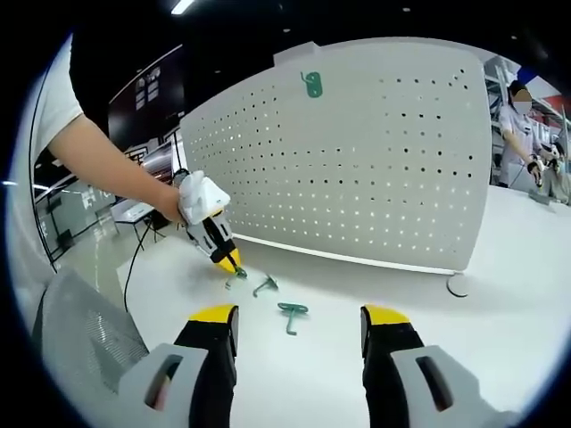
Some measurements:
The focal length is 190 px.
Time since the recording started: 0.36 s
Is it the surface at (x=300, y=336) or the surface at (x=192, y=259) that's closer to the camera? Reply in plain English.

That's the surface at (x=300, y=336).

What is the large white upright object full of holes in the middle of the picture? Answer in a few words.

A white pegboard

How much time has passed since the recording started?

0.36 seconds have passed since the recording started.

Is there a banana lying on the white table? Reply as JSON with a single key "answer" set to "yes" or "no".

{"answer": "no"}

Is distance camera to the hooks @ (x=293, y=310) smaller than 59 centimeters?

Yes

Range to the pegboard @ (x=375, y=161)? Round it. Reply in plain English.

Somewhere near 25 centimeters.

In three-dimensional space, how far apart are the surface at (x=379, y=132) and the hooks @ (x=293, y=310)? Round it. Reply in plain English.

I'd say 28 centimeters.

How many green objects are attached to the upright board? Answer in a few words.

Just one

